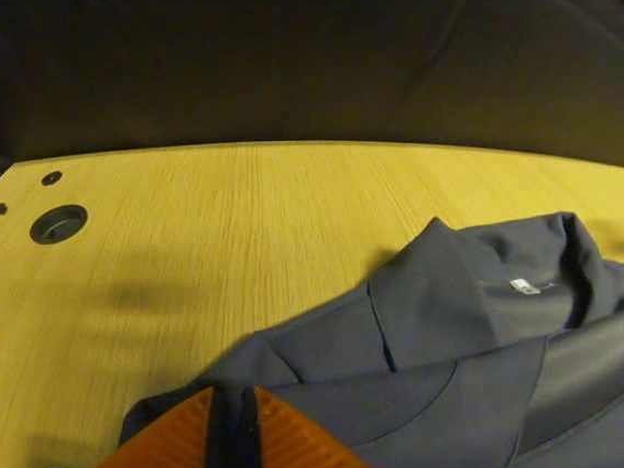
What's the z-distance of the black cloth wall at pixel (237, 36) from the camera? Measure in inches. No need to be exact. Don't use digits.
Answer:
Nine inches
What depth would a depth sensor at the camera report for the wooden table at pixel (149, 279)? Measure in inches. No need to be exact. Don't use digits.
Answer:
Eight inches
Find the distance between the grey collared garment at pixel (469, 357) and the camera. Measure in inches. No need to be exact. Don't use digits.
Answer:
Seven inches
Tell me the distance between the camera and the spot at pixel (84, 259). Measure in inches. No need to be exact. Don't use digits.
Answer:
Eight inches
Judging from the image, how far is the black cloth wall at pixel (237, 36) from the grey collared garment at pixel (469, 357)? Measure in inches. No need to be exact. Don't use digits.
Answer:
Eleven inches
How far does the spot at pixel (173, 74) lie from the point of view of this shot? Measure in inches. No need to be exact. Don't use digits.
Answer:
Ten inches
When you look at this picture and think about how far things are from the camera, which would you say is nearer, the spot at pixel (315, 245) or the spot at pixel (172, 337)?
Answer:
The spot at pixel (172, 337)
